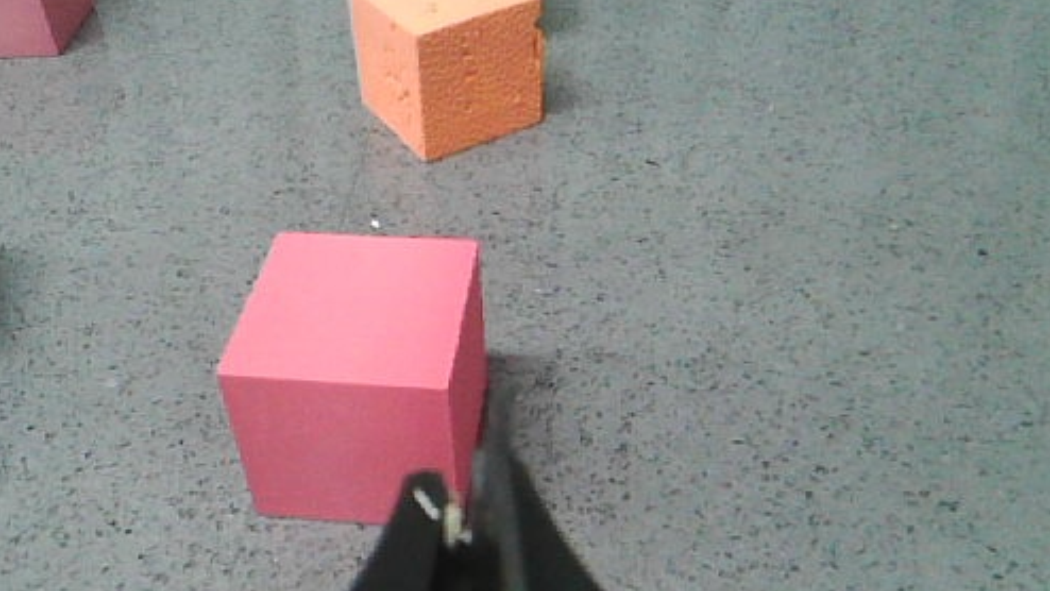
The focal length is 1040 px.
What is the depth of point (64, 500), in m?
0.319
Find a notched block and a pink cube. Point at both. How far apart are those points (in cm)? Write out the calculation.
Notched block: at (447, 37), depth ≈ 41.5 cm
Pink cube: at (353, 370), depth ≈ 27.0 cm
Difference across the image ≈ 12.0 cm
Depth difference = 41.5 − 27.0 = 14.5 cm
Total distance = √(difference across the image² + depth difference²) = √(12.0² + 14.5²) = 18.8 cm
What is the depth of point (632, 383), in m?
0.341
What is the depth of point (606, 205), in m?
0.416
